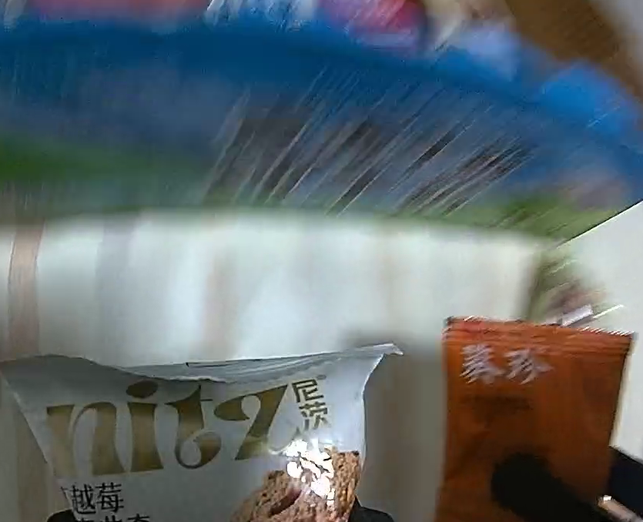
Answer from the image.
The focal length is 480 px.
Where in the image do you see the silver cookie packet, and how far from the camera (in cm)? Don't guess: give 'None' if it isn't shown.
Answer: (195, 486), 8 cm
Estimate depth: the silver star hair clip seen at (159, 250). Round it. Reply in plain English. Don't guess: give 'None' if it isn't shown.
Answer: None
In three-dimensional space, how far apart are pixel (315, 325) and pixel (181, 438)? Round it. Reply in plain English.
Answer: Pixel (315, 325) and pixel (181, 438) are 11 cm apart.
